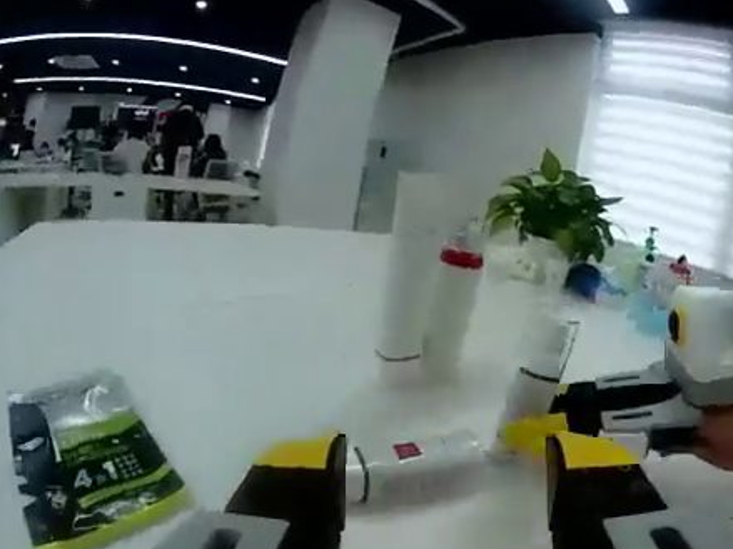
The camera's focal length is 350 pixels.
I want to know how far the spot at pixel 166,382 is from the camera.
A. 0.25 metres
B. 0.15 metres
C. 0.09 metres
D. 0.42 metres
A
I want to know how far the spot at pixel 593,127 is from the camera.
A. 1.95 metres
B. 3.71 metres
A
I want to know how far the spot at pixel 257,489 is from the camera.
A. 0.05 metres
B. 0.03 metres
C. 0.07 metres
C
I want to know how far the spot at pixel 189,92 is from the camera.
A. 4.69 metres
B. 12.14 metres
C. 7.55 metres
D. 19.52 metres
A
